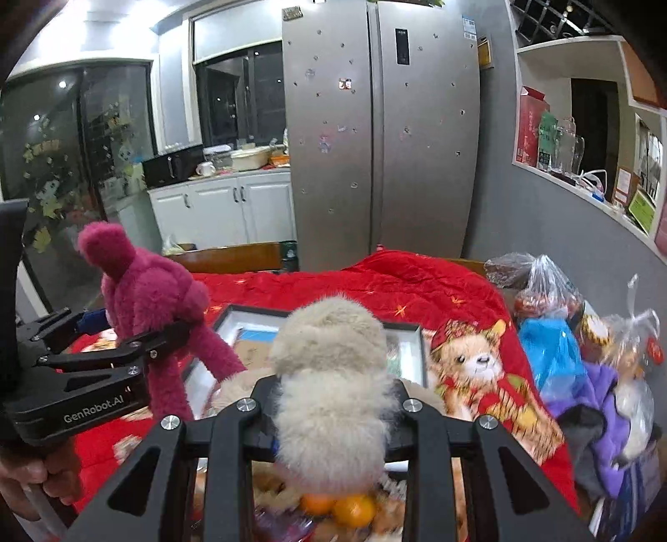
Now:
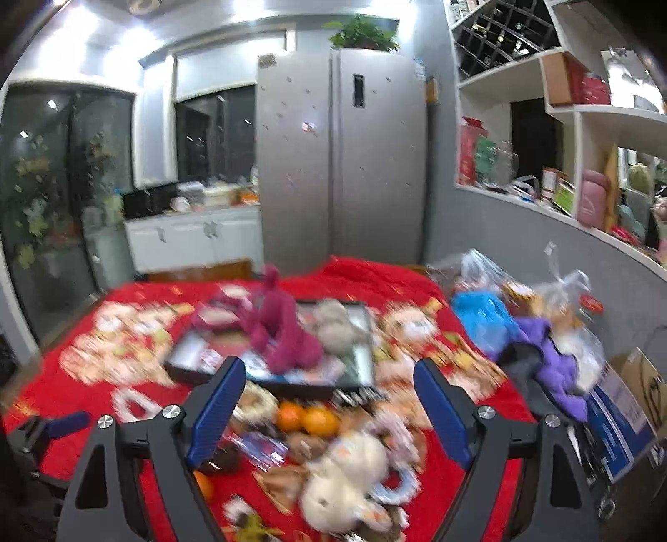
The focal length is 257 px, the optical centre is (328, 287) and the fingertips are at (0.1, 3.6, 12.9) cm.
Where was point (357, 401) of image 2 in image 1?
[401, 494]
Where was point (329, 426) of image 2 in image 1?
[363, 518]
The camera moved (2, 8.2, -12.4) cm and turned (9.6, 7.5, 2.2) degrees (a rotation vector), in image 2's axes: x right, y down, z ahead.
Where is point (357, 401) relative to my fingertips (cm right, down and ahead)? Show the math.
Match in image 1: (401, 494)
Lens distortion: too large to triangulate
Estimated depth ≈ 27.6 cm
Right of the camera ≈ 3.4 cm
Down from the camera ≈ 13.2 cm
From the fingertips = (right, down, depth) − fingertips = (3.4, 13.2, 27.6) − (0.1, 3.6, 12.9) = (3.3, 9.6, 14.7) cm
Between the fingers? no
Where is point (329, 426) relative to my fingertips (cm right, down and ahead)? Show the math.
Match in image 1: (363, 518)
Lens distortion: too large to triangulate
Estimated depth ≈ 25.0 cm
Right of the camera ≈ 0.1 cm
Down from the camera ≈ 15.0 cm
From the fingertips = (right, down, depth) − fingertips = (0.1, 15.0, 25.0) − (0.1, 3.6, 12.9) = (0.0, 11.4, 12.1) cm
Between the fingers? no
